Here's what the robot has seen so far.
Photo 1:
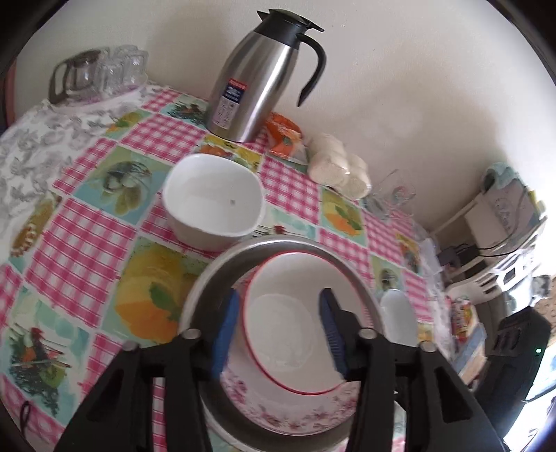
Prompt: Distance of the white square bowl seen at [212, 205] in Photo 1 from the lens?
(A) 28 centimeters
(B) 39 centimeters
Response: (A) 28 centimeters

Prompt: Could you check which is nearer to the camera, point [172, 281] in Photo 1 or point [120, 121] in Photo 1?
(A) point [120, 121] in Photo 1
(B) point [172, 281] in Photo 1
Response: (B) point [172, 281] in Photo 1

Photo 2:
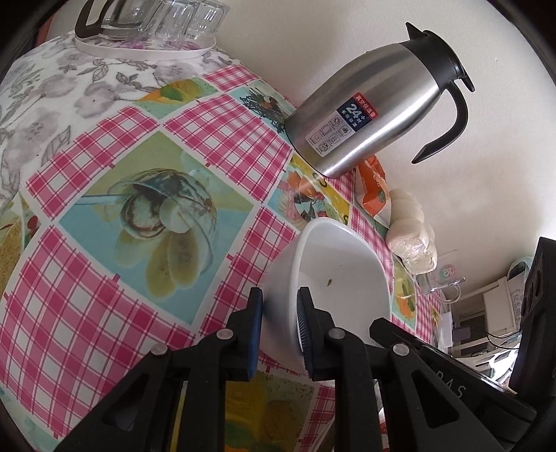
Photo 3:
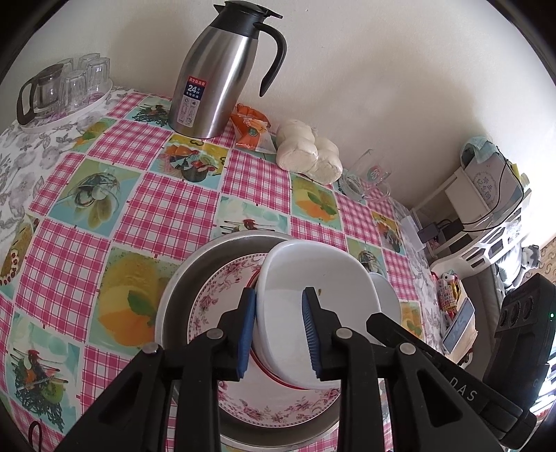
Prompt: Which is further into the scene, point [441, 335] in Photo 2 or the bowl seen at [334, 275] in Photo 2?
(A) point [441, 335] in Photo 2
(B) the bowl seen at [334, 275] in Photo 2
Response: (A) point [441, 335] in Photo 2

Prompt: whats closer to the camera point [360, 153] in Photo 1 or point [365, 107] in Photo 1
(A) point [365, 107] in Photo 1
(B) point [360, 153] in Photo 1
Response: (A) point [365, 107] in Photo 1

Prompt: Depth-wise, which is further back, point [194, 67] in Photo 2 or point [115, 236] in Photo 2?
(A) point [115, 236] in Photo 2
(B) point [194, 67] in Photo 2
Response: (B) point [194, 67] in Photo 2

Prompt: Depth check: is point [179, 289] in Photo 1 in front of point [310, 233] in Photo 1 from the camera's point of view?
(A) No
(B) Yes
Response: (B) Yes

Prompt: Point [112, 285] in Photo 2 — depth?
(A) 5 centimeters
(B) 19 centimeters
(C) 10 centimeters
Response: (C) 10 centimeters

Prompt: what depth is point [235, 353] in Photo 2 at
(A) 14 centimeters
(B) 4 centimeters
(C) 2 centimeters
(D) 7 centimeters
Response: (D) 7 centimeters

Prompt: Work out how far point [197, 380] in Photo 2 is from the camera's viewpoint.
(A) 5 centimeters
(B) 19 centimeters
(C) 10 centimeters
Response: (A) 5 centimeters

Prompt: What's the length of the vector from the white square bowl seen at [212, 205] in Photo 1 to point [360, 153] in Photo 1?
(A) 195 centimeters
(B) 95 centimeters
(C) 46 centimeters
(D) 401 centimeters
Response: (C) 46 centimeters

